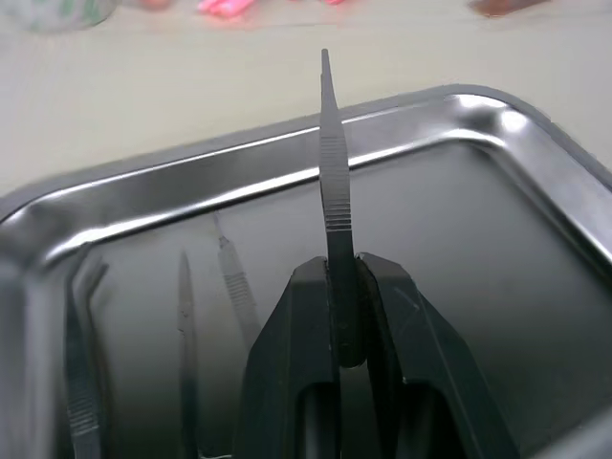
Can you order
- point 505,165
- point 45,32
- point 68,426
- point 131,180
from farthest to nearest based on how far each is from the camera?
1. point 45,32
2. point 505,165
3. point 131,180
4. point 68,426

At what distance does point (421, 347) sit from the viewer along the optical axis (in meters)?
0.062

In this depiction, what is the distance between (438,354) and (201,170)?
6.56 inches

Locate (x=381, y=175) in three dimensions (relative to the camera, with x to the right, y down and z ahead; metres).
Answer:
(0.046, -0.033, 0.237)

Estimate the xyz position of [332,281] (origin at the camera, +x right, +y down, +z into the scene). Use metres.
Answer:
(0.006, 0.012, 0.088)

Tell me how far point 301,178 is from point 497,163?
5.24 inches

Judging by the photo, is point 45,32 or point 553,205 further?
point 45,32

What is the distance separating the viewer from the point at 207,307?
7.06 inches

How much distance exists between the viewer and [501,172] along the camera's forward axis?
0.809 feet

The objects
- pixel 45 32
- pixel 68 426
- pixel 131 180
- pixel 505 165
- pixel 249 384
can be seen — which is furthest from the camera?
pixel 45 32

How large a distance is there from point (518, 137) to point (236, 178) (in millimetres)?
183

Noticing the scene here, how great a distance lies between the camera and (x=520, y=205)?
23.1 centimetres

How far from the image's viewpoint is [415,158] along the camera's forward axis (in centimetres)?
25.1

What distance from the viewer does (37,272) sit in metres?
0.176

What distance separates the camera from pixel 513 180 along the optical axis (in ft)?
0.798

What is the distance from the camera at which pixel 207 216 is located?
0.691 ft

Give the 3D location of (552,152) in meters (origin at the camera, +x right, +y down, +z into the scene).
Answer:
(0.149, -0.047, 0.230)

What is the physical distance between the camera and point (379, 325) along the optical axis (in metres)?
0.069

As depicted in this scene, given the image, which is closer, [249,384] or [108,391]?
[249,384]

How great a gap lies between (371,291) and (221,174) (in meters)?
0.148

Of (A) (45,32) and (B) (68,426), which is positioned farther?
(A) (45,32)

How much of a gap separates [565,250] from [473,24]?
0.301 meters

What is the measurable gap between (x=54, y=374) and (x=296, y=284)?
0.127m
